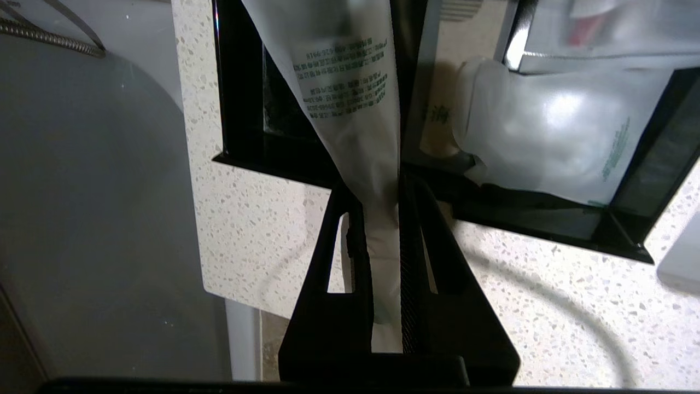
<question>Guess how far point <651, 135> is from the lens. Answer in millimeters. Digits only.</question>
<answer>153</answer>
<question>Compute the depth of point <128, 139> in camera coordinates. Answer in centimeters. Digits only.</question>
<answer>59.9</answer>
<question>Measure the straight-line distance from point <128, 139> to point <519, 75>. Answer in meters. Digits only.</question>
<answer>0.634</answer>
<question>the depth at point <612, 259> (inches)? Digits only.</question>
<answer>8.3</answer>
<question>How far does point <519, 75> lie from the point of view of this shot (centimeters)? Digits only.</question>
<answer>16.0</answer>
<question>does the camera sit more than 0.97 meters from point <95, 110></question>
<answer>No.</answer>
